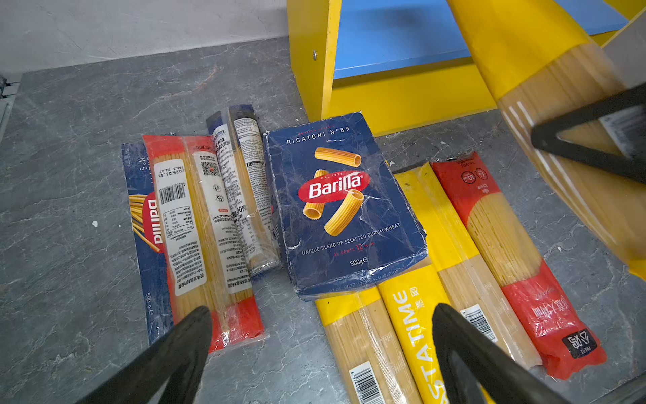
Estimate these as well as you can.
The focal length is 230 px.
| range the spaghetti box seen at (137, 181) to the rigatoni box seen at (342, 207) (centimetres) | 27.8 |
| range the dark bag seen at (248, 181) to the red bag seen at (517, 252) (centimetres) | 38.4 |
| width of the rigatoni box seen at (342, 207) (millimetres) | 147 |
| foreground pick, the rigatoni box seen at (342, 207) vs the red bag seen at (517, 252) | rigatoni box |
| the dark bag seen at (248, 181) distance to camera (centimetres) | 31.9 |
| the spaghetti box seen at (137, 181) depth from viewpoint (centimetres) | 30.6 |
